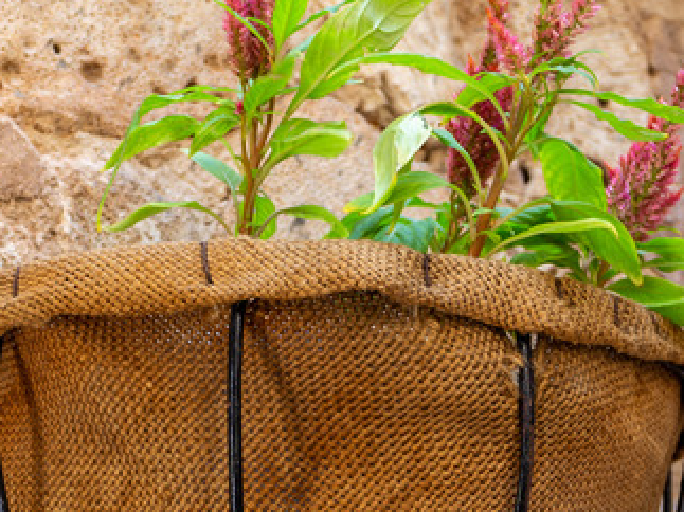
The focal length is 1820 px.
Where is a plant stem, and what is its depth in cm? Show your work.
Position in the image: (502, 170)
Opposite edges: (475, 254), (528, 87)
Span in pixels = sqrt((528 - 475)**2 + (254 - 87)**2) = 175 px
True span ~ 8.9 cm
Distance from the camera = focal length * true span / span in pixels = 1820 * 8.9 / 175 = 92.6 cm
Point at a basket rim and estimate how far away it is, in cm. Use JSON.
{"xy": [280, 282], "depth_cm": 83.9}
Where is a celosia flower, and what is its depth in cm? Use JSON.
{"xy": [661, 157], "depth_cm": 93.2}
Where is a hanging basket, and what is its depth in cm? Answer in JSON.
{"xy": [308, 506], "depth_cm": 87.9}
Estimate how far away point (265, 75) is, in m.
0.914
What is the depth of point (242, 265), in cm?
84.4
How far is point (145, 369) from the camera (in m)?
0.875
